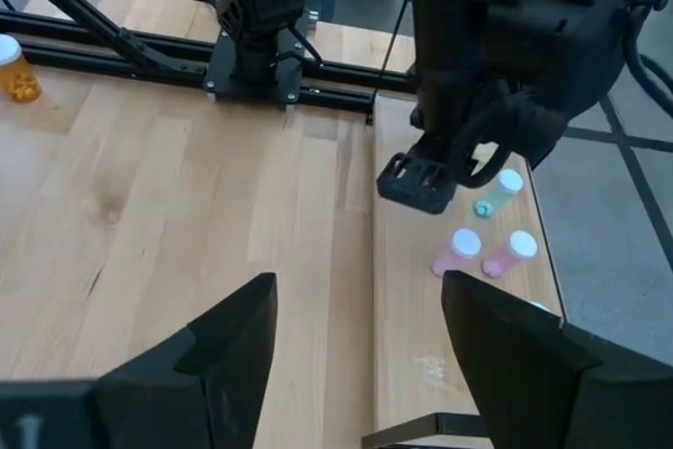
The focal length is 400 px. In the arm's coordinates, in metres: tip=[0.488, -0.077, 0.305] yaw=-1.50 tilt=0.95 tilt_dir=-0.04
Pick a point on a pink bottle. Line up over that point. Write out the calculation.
Pink bottle: pixel (461, 251)
Where the gripper would land: (291, 425)
Error right in the image ≈ 0.139 m
Error up in the image ≈ 0.130 m
Image right, in the arm's axes = (cos(yaw), sin(yaw)) = (cos(-1.50), sin(-1.50)) = (0.071, -0.997)
Image up, in the arm's axes = (-sin(yaw), cos(yaw)) = (0.997, 0.071)
Move = error right × image right + error up × image up = 0.139 × (0.071, -0.997) + 0.130 × (0.997, 0.071) = (0.139, -0.129) m
Goal = tip + move = (0.488, -0.077) + (0.139, -0.129) = (0.627, -0.206) m
Distance to move = √(0.139² + (-0.129)²) = 0.190 m
Lined up before the move (within 0.02 m)? 0.190 ≥ 0.02, so no
